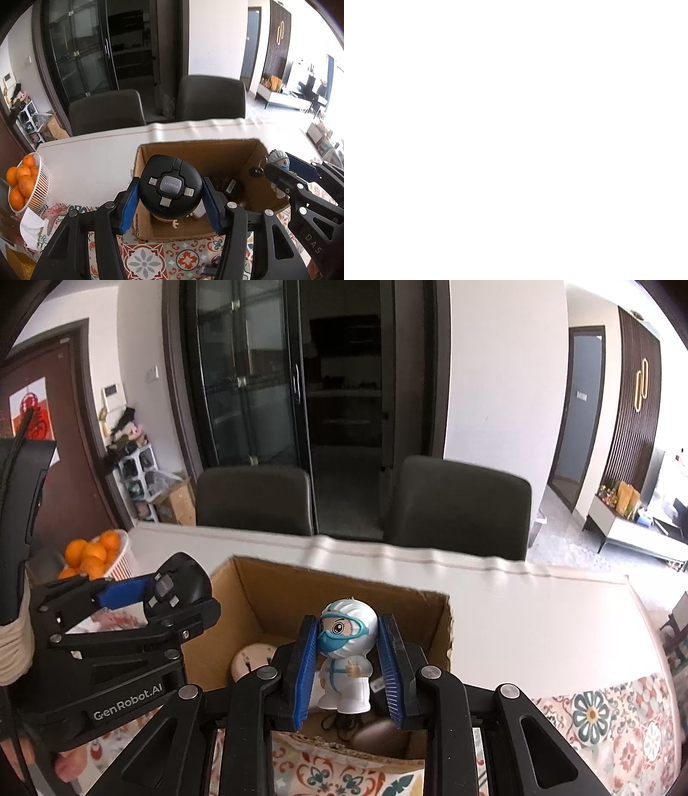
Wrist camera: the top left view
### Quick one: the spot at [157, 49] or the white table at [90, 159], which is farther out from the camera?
the spot at [157, 49]

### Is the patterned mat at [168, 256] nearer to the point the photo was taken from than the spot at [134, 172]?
no

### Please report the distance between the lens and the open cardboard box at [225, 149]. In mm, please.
roughly 232mm

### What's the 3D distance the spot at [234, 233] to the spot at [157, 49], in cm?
roughly 149.8cm

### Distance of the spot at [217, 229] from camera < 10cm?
yes

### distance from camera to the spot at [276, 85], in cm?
roughly 165.2cm

